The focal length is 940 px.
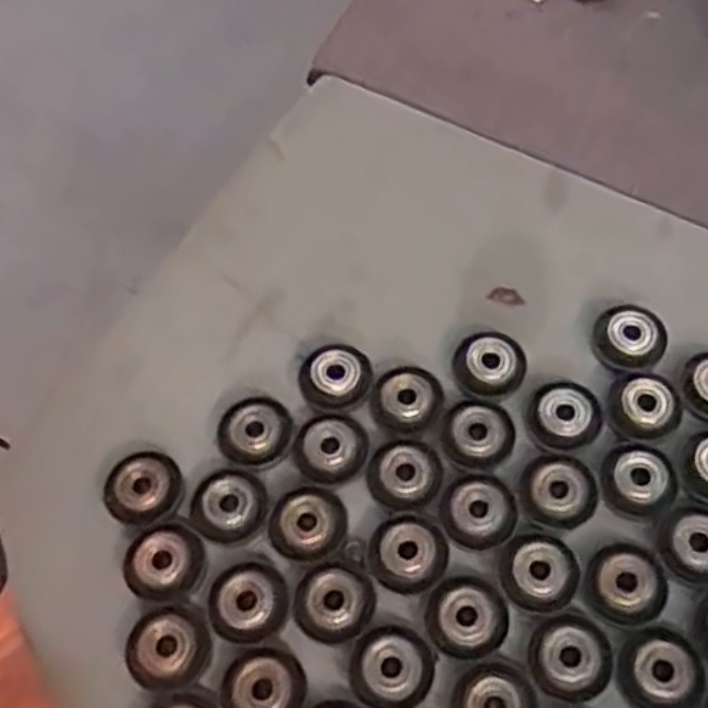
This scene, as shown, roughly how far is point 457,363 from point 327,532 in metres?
0.093

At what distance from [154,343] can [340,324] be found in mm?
88

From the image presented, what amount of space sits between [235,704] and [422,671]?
0.071m

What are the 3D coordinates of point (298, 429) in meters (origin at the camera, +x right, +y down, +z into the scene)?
(-0.024, 0.033, 0.414)

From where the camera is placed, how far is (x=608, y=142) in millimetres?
471

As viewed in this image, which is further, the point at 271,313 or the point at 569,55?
the point at 569,55

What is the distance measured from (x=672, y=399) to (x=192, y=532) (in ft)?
0.692

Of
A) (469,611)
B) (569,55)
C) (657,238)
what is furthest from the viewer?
(569,55)

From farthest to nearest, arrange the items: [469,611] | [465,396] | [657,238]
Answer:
[657,238], [465,396], [469,611]

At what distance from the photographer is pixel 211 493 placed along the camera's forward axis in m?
0.392

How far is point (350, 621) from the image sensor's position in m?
0.368

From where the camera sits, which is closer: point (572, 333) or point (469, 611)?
point (469, 611)

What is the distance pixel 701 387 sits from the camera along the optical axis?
0.398 metres

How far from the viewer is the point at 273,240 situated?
46.7cm

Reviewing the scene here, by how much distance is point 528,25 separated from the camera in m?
0.518

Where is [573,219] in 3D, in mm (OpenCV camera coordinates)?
(108, -66, 456)

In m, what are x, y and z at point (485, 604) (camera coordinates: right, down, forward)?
(0.051, 0.097, 0.362)

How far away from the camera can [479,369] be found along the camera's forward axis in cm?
40.9

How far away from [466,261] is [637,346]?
90mm

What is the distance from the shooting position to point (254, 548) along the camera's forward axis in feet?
1.270

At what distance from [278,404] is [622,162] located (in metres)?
0.213

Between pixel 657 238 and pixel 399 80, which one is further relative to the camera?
pixel 399 80

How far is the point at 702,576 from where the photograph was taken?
362 mm
